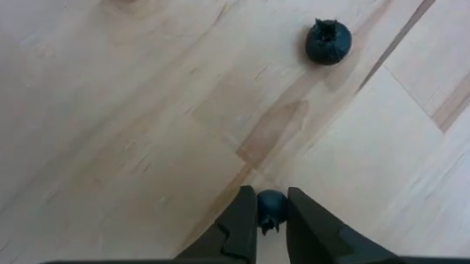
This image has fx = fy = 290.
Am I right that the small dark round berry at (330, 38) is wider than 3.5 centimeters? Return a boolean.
False

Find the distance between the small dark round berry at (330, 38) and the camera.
10.9 centimeters.

